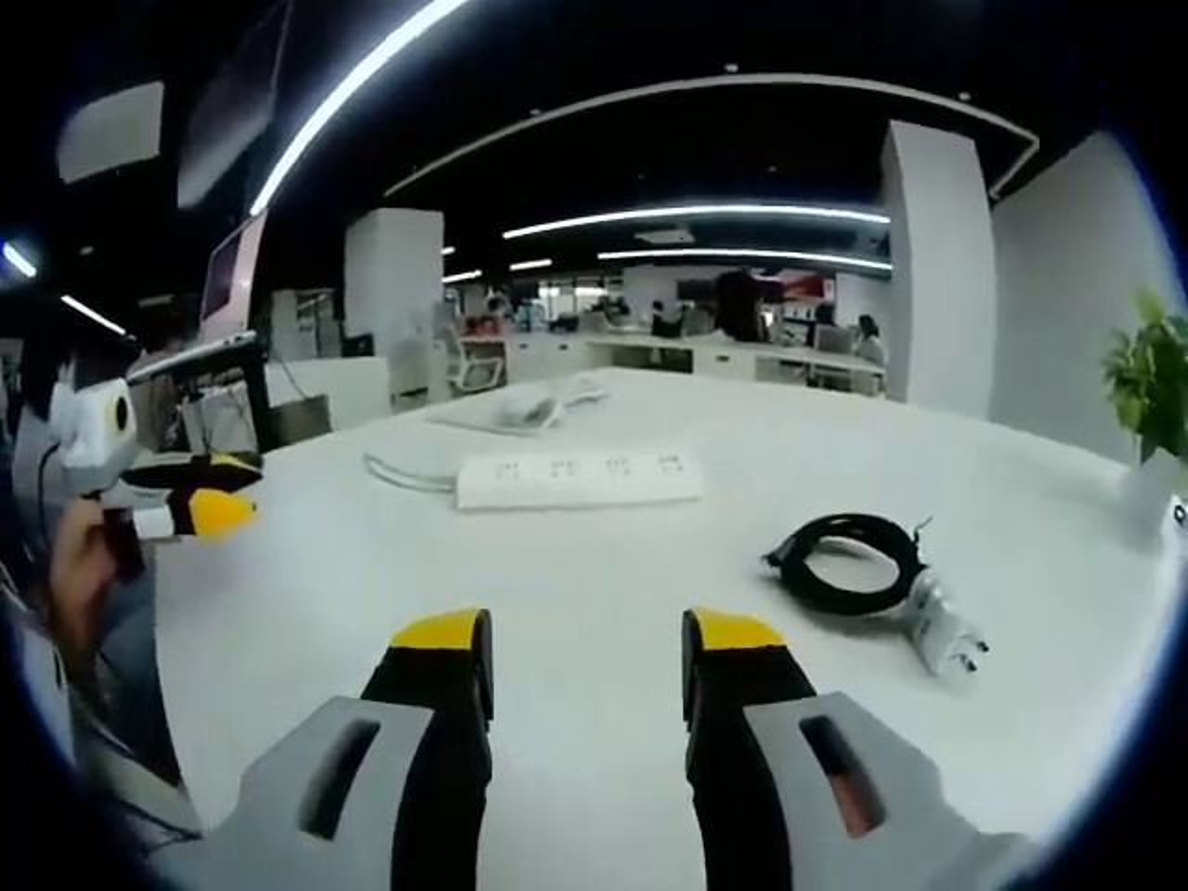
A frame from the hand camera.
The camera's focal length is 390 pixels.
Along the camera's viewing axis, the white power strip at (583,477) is 31 centimetres out.
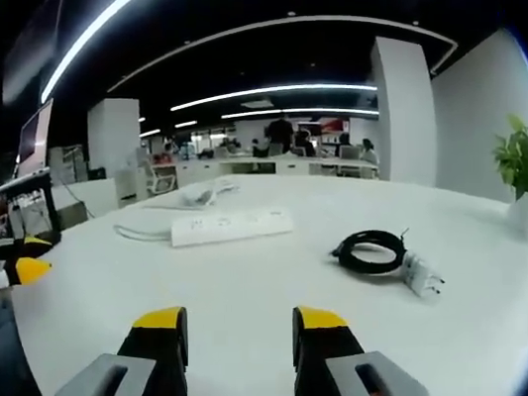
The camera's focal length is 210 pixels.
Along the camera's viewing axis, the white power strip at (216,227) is 33 centimetres out.
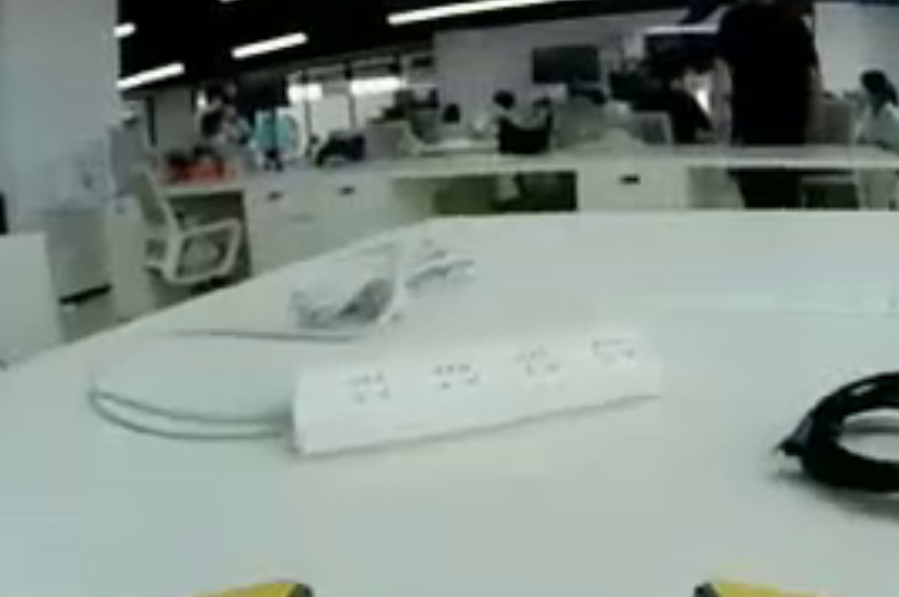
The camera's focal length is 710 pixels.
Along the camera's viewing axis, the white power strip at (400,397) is 36 centimetres out.
